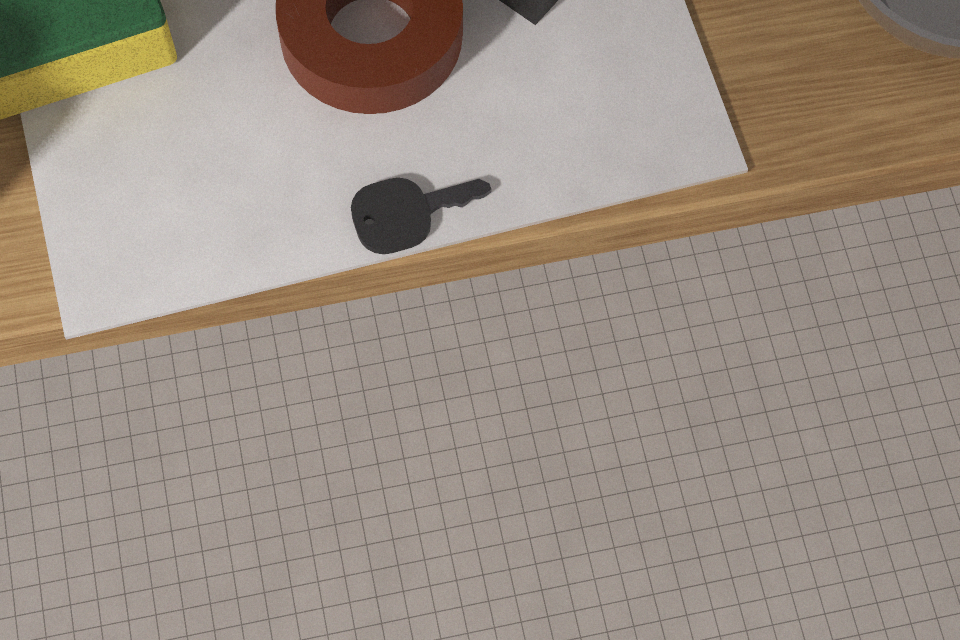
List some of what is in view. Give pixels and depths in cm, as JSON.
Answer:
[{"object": "key", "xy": [405, 211], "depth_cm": 59.4}]

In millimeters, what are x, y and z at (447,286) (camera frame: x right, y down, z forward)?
(-28, -29, 1417)

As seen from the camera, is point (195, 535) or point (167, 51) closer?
point (167, 51)

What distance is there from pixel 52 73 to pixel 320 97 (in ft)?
0.314

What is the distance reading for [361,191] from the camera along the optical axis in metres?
0.597

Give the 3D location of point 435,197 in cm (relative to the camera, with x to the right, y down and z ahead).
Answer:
(-1.6, -4.4, 59.7)

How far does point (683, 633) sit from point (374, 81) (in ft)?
2.660

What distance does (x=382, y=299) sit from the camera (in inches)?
55.58

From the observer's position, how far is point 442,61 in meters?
0.603

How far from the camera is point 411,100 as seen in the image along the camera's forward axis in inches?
24.05

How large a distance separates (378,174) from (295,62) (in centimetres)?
5.0

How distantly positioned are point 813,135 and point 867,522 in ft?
2.589

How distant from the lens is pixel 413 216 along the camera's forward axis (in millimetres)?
593

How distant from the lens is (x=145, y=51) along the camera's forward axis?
1.979ft

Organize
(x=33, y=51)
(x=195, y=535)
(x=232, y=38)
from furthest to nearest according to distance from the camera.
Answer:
(x=195, y=535) → (x=232, y=38) → (x=33, y=51)

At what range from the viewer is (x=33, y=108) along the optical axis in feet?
1.997

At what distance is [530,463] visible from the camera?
1.359 m
